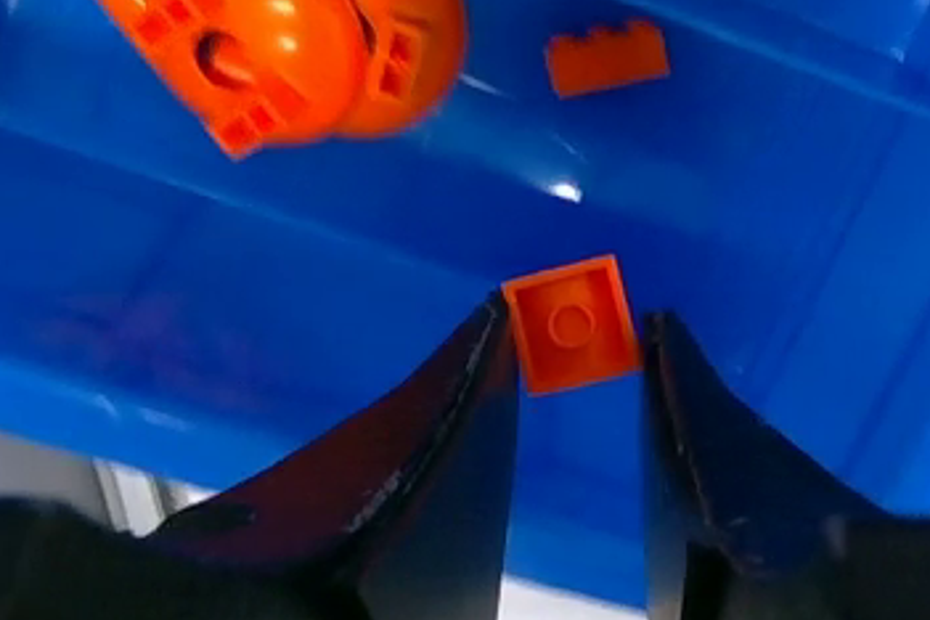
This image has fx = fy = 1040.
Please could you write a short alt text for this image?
A two-fingered gripper with a small orange toy brick between its tips, above a blue plastic surface.
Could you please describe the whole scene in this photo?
A gripper with two dark fingers reaches over a glossy blue plastic surface, with a small square orange brick between its fingertips, its hollow underside facing the camera. Another orange brick lies on its side further away, and a larger, rounded orange object is partly in view at the upper left. A little of a grey and white background shows beyond the blue edge at the bottom.
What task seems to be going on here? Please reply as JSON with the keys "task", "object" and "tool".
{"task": "picking up or placing a toy brick", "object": "small square orange brick", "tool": "two-fingered gripper"}
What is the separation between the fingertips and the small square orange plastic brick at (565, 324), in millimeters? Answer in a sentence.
Measured at the fingertips, my distance to the small square orange plastic brick at (565, 324) is 3 millimeters.
